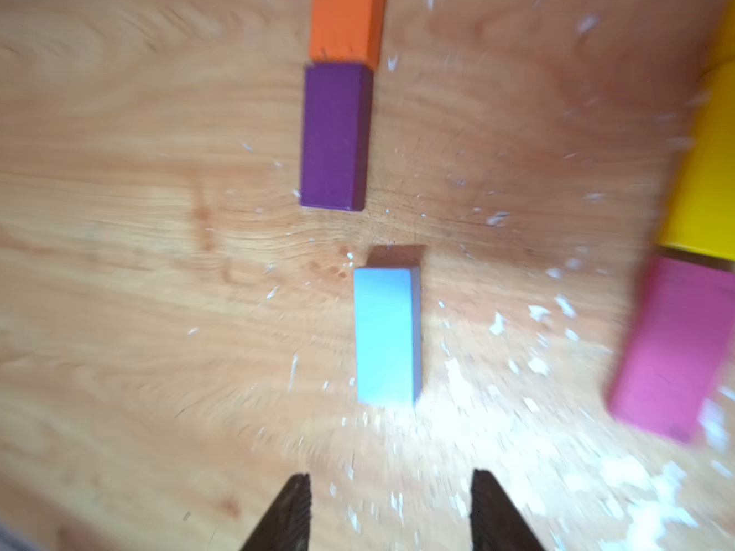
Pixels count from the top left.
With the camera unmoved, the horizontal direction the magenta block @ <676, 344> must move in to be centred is left.
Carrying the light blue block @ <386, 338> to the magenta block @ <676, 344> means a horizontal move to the right in the frame.
